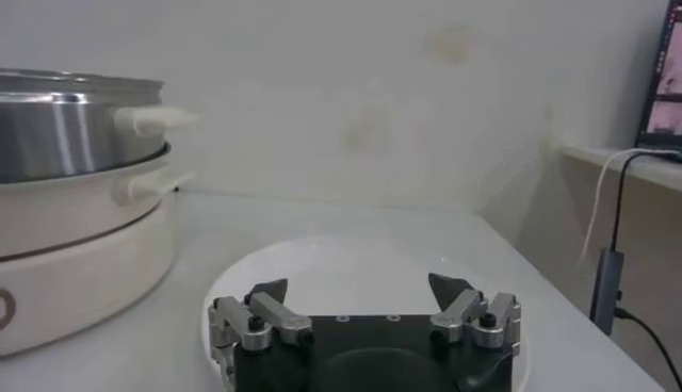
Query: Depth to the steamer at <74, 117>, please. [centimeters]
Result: 27cm
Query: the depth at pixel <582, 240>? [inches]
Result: 29in
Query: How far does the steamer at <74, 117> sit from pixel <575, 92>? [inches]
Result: 30in
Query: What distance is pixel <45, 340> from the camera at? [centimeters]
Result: 29cm
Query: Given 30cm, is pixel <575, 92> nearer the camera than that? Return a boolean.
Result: False
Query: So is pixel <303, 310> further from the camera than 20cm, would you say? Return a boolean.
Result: True
